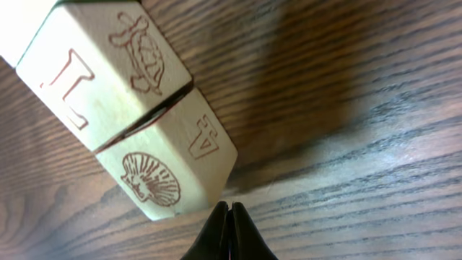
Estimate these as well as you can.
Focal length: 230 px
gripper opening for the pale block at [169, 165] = 4 centimetres
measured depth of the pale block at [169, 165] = 7 centimetres
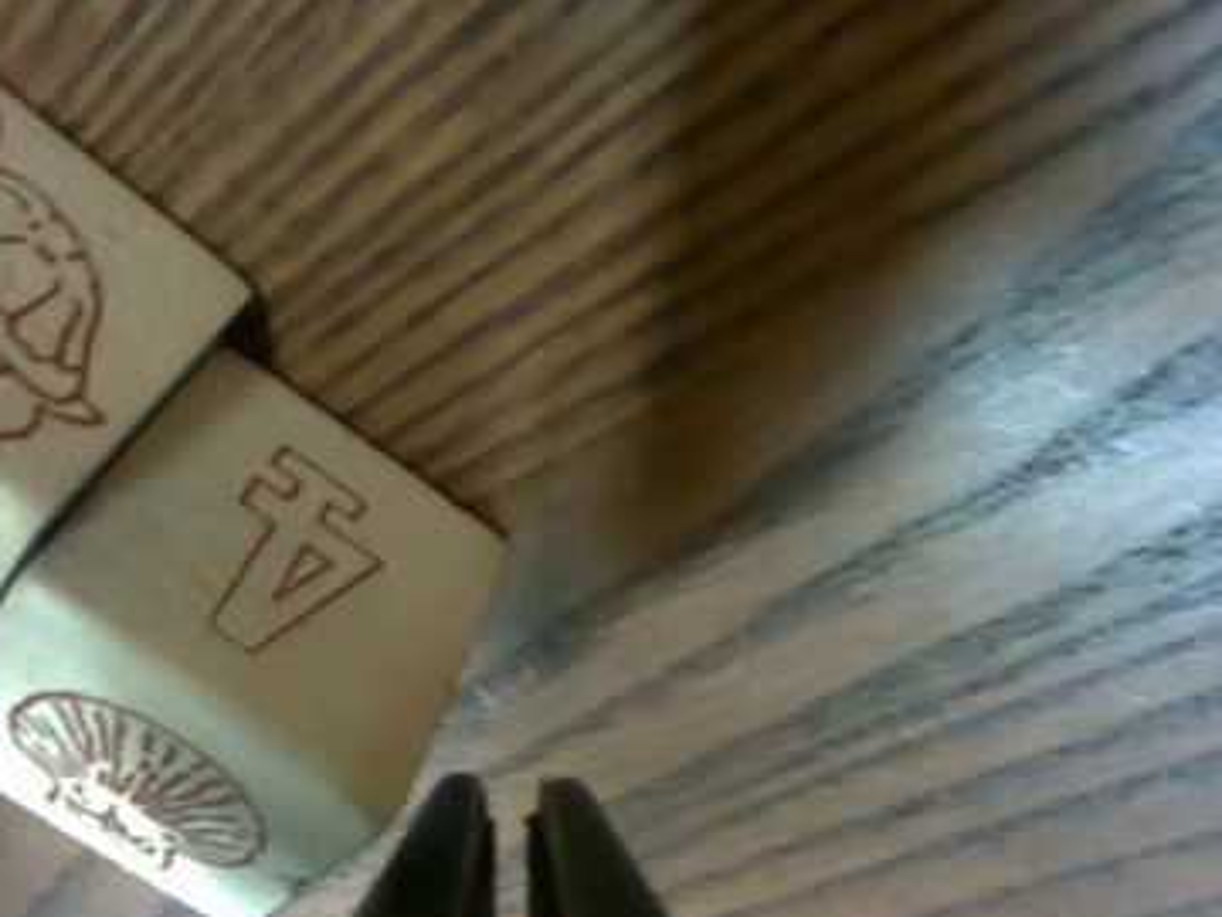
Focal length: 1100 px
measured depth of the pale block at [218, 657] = 7 centimetres
